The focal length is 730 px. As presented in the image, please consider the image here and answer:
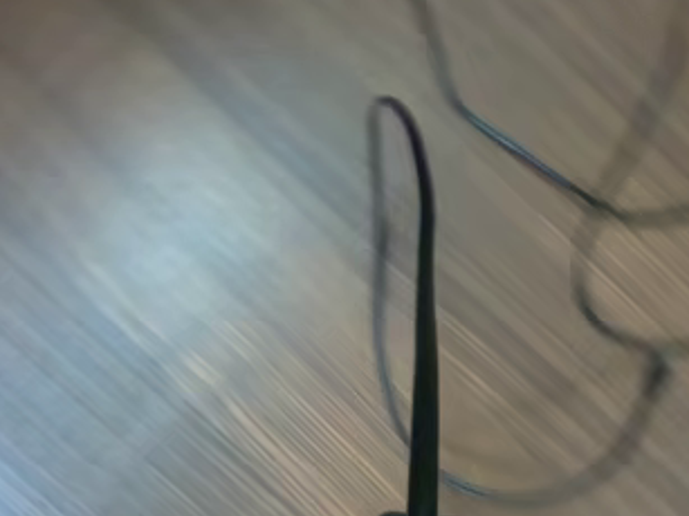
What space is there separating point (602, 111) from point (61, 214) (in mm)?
283

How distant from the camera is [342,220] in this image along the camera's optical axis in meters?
0.377

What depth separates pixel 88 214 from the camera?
14.70 inches

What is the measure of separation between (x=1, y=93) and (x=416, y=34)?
8.19 inches

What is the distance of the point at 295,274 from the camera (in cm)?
37.3

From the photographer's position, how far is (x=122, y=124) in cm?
37.9

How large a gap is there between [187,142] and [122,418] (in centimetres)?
13.9

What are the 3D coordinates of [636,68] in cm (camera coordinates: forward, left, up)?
(39.0, -16.1, 10.5)

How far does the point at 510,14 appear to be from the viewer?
15.42 inches

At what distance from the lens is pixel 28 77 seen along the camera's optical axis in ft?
1.247

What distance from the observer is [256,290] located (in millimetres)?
372

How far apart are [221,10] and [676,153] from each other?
25.4 centimetres

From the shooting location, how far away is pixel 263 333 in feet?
1.213

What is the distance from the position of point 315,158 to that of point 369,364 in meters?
0.109

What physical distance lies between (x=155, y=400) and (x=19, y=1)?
20.8 cm

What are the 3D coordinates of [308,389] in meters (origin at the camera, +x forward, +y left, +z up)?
(0.367, 0.017, -0.066)

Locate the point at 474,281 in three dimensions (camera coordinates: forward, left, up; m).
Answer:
(0.376, -0.068, -0.012)

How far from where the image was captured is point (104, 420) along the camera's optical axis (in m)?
0.363
